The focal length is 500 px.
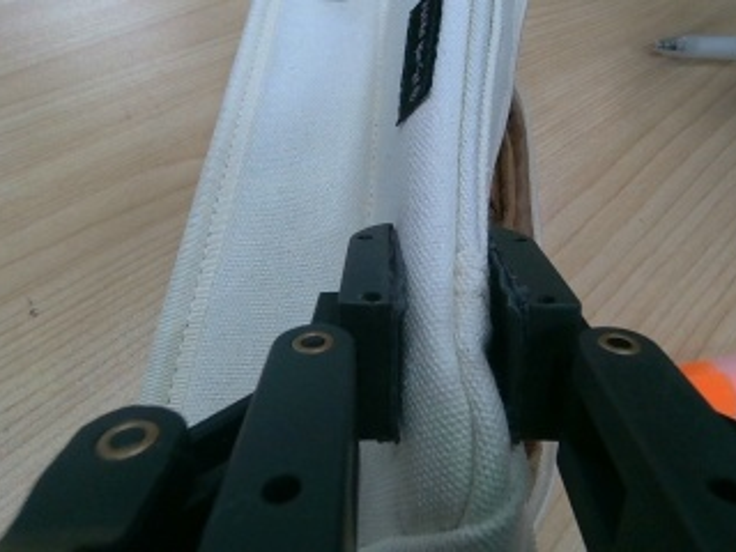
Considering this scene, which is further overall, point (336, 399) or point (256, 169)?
point (256, 169)

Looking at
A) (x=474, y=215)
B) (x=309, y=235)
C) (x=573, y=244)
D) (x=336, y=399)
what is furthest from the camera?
(x=573, y=244)

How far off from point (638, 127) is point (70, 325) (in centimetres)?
24.2

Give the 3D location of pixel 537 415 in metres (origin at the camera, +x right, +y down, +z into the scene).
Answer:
(0.028, 0.023, 0.082)

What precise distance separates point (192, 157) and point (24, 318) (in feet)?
0.245

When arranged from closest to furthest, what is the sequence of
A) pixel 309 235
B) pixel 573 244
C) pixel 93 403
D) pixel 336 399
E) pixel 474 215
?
1. pixel 336 399
2. pixel 474 215
3. pixel 93 403
4. pixel 309 235
5. pixel 573 244

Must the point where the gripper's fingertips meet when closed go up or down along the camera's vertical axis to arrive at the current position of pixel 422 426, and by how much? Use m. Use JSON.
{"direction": "down", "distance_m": 0.024}

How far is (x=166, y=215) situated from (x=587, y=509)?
0.511 ft

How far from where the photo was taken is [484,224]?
0.326 feet

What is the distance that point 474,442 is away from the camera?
82 mm

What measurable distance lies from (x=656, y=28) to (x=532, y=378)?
0.892 feet

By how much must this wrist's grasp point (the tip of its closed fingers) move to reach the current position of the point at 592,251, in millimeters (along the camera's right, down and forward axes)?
(70, -12, 80)

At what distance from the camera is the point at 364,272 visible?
89 millimetres

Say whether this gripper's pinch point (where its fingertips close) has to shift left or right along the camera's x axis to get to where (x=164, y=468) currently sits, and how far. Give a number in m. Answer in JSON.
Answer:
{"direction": "left", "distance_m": 0.041}

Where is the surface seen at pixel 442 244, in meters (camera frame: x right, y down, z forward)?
(0.015, -0.006, 0.097)

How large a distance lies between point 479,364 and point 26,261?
0.148 metres

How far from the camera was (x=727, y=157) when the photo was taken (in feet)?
0.734

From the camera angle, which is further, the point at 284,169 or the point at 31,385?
the point at 284,169

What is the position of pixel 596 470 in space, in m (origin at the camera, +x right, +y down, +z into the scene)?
(0.032, 0.027, 0.067)

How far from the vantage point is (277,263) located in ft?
0.547

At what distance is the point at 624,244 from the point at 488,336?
13.3 cm

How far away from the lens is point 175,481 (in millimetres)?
58

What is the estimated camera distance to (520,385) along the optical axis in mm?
80

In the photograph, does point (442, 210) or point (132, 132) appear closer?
point (442, 210)

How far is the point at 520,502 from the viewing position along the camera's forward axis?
0.083 metres

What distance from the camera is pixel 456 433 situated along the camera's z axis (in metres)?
0.083

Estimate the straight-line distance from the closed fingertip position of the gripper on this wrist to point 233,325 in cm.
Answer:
7.6
